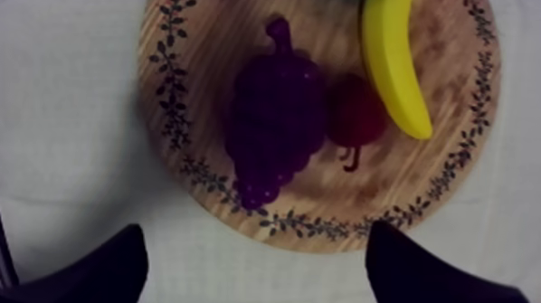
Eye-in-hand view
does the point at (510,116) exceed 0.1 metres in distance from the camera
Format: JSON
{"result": true}
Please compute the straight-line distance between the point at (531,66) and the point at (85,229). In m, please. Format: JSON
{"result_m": 0.452}
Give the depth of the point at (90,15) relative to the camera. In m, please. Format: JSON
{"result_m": 0.219}
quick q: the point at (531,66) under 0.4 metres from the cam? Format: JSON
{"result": true}
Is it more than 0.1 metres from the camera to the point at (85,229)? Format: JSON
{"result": true}
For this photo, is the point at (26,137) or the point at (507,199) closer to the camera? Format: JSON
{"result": "point at (26,137)"}
